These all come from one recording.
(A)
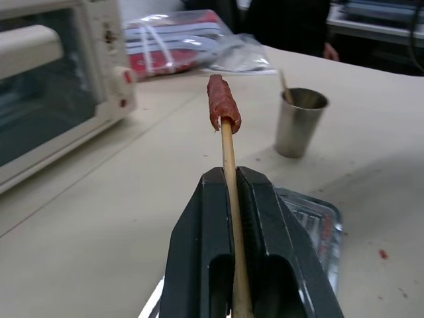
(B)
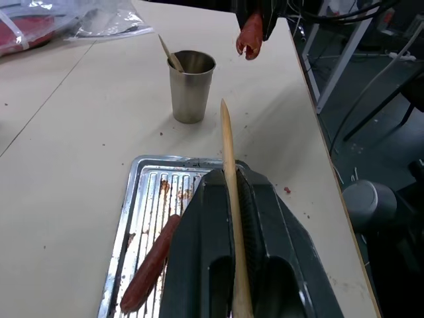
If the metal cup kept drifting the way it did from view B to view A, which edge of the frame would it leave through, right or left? right
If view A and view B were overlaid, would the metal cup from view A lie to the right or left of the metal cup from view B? right
